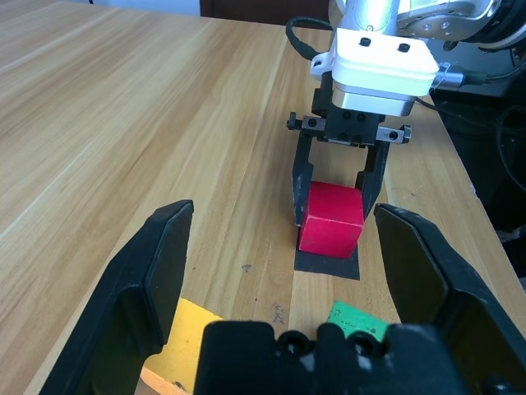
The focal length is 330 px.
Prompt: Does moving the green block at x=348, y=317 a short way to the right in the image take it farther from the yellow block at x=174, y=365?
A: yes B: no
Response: A: yes

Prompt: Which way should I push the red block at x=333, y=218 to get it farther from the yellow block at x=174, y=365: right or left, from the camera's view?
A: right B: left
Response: A: right

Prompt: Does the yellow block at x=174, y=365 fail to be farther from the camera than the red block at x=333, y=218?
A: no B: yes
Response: B: yes

